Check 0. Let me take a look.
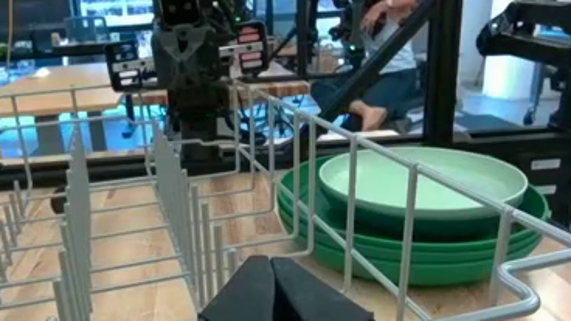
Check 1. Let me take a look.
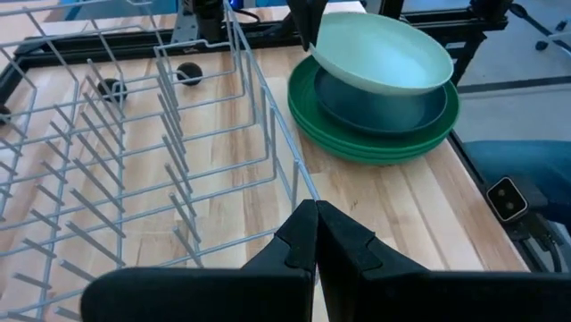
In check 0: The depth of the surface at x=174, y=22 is 55 cm.
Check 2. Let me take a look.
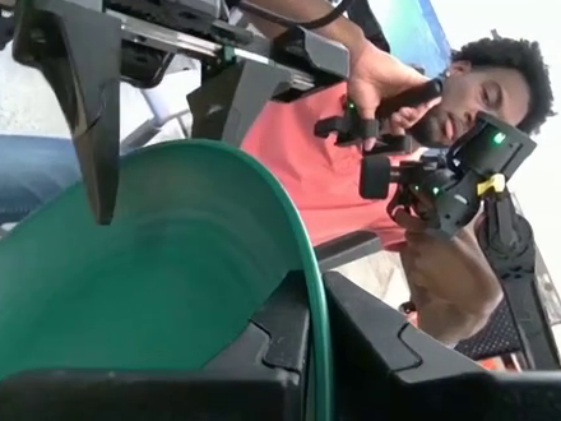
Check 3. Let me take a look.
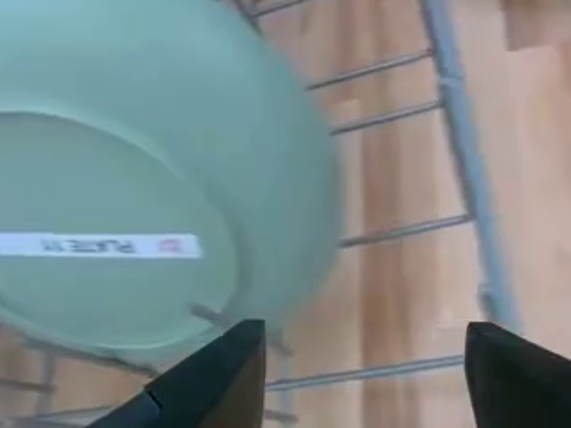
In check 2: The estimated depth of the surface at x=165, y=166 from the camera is 17 cm.
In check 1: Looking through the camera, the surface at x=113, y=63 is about 56 cm away.
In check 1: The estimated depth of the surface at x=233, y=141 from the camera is 45 cm.
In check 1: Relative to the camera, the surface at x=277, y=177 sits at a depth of 40 cm.
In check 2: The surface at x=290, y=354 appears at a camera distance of 6 cm.
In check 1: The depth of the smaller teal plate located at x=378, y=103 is 43 cm.
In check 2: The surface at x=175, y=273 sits 17 cm from the camera.
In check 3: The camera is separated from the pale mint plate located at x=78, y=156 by 19 cm.
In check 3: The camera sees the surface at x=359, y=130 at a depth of 36 cm.
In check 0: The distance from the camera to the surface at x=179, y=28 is 54 cm.
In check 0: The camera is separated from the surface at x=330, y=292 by 9 cm.
